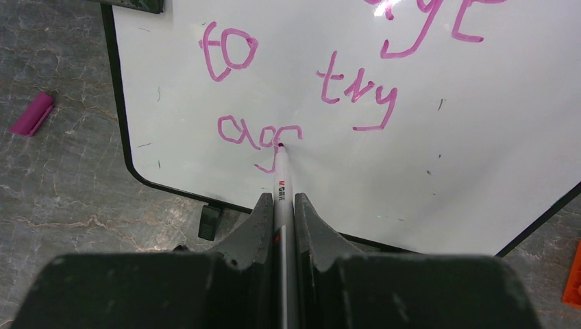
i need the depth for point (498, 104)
About 6.2 inches.

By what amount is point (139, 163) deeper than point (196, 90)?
Around 1.6 inches, I think.

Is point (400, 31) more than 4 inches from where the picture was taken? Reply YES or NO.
YES

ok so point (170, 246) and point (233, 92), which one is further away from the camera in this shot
Point (170, 246), it's more distant.

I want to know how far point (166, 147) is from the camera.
The camera is 8.2 inches from point (166, 147).

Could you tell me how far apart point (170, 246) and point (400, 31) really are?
Just about 8.9 inches.

